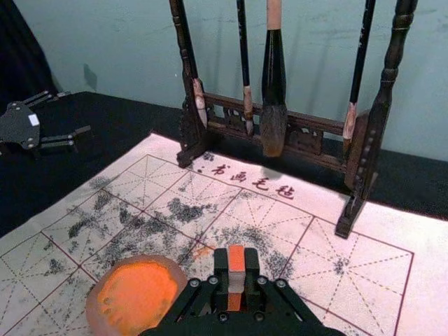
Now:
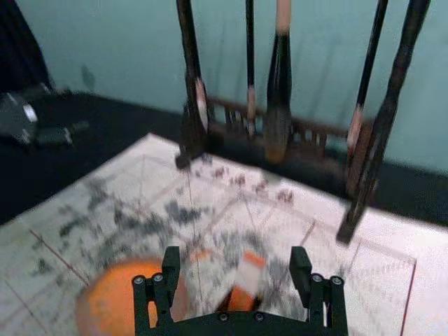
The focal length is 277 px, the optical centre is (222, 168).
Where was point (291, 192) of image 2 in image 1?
[291, 188]
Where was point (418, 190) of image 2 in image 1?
[418, 181]
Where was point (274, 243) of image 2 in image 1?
[274, 238]
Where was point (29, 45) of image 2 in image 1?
[31, 47]
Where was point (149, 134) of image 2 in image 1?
[150, 133]
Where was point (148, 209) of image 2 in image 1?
[151, 208]
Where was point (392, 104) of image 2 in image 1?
[386, 97]
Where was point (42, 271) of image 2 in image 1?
[53, 270]
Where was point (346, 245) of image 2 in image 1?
[345, 238]
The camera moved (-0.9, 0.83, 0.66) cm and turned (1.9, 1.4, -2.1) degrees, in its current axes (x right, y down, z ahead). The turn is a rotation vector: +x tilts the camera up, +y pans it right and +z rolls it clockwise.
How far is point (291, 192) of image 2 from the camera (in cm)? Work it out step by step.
In image 1: (291, 188)
Lens distortion: small
With the camera's turn undone = (291, 188) rotated by (-1.9, -1.4, 2.1) degrees = (283, 200)
Shift in x = 283 - 291 = -8 px, too small to triangulate
Depth by eye ≈ 35.9 cm
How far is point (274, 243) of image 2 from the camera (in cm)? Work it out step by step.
In image 1: (274, 238)
Lens distortion: small
With the camera's turn undone = (274, 238) rotated by (-1.9, -1.4, 2.1) degrees = (265, 249)
Shift in x = 265 - 274 = -9 px, too small to triangulate
Depth by eye ≈ 29.9 cm
